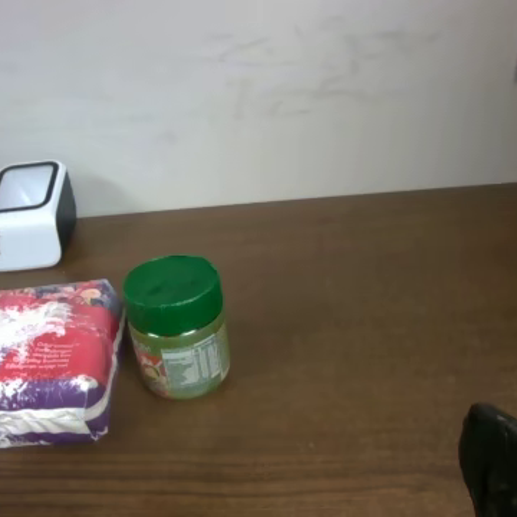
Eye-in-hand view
1. What is the projected distance from the fingertips to the green cap at pixel (x=173, y=287) along the approach direction, in cm?
19.8 cm.
2. Is the gripper to the left of the green cap at pixel (x=173, y=287) in the image? Write 1 for yes and 0 for no.
0
